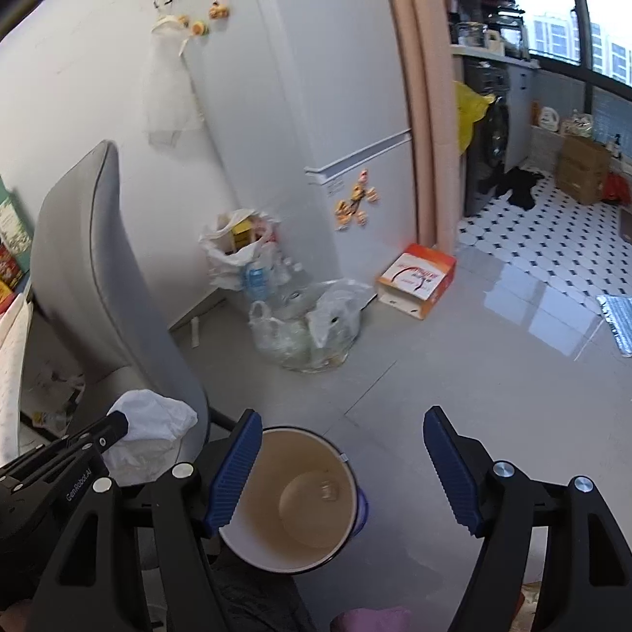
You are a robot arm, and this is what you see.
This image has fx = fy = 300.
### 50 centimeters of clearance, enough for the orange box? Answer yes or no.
yes

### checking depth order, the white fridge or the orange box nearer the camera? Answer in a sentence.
The white fridge is closer.

